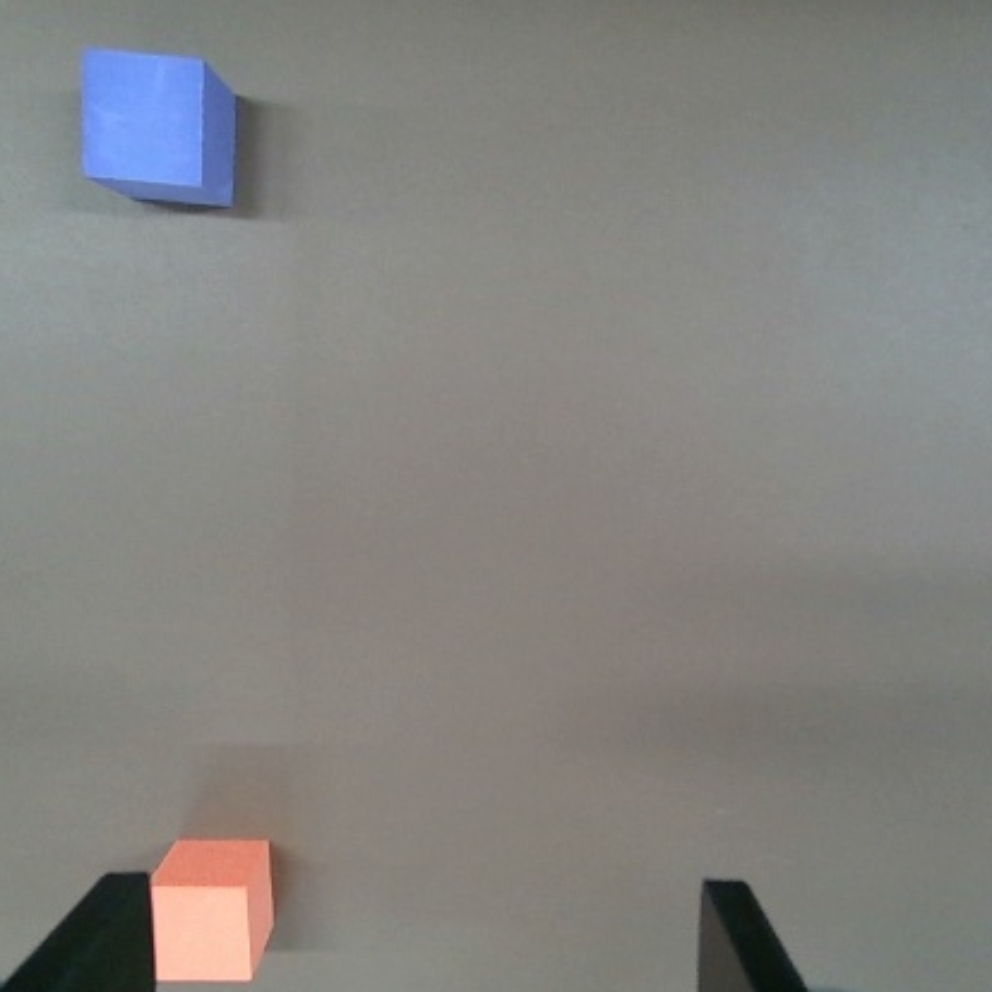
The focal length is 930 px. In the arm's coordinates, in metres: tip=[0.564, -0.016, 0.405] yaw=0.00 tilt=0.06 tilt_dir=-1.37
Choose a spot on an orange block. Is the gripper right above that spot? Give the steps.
Orange block: at (210, 889)
Where the gripper would land: (463, 538)
Error right in the image ≈ -0.151 m
Error up in the image ≈ -0.199 m
Image right, in the arm's axes = (cos(yaw), sin(yaw)) = (cos(0.00), sin(0.00)) = (1.000, 0.000)
Image up, in the arm's axes = (-sin(yaw), cos(yaw)) = (0.000, 1.000)
Move = error right * image right + error up * image up = -0.151 * (1.000, 0.000) + (-0.199) * (0.000, 1.000) = (-0.151, -0.199) m
Goal = tip + move = (0.564, -0.016) + (-0.151, -0.199) = (0.413, -0.215) m
Distance to move = sqrt((-0.151)^2 + (-0.199)^2) = 0.250 m
Lined up (within 0.02 m)? 0.250 >= 0.02, so no
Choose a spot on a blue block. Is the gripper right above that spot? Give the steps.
Blue block: at (157, 109)
Where the gripper would land: (463, 538)
Error right in the image ≈ -0.147 m
Error up in the image ≈ 0.227 m
Image right, in the arm's axes = (cos(yaw), sin(yaw)) = (cos(0.00), sin(0.00)) = (1.000, 0.000)
Image up, in the arm's axes = (-sin(yaw), cos(yaw)) = (0.000, 1.000)
Move = error right * image right + error up * image up = -0.147 * (1.000, 0.000) + 0.227 * (0.000, 1.000) = (-0.147, 0.227) m
Goal = tip + move = (0.564, -0.016) + (-0.147, 0.227) = (0.417, 0.211) m
Distance to move = sqrt((-0.147)^2 + 0.227^2) = 0.270 m
Lined up (within 0.02 m)? 0.270 >= 0.02, so no
